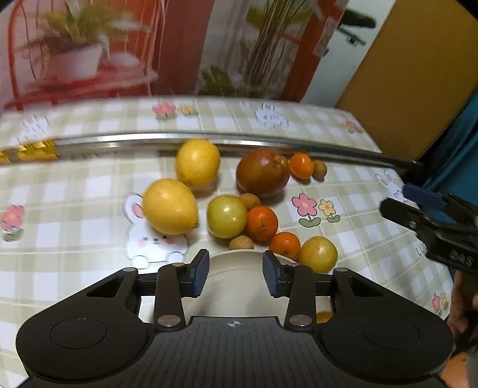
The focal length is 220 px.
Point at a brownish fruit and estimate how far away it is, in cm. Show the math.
Pixel: (263, 173)
Opposite edges: (239, 163), (287, 183)
Size in the image = sqrt((287 - 239)^2 + (183 - 163)^2) = 52 px
Physical size: about 6.5 cm
Depth = focal length * physical size / size in the image = 220 * 6.5 / 52 = 27.5 cm
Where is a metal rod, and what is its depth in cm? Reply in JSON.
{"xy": [78, 146], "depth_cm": 24.6}
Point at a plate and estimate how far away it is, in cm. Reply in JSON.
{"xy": [234, 290], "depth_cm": 21.7}
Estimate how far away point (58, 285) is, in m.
0.169
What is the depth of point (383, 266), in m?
0.289
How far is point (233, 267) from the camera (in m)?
0.219
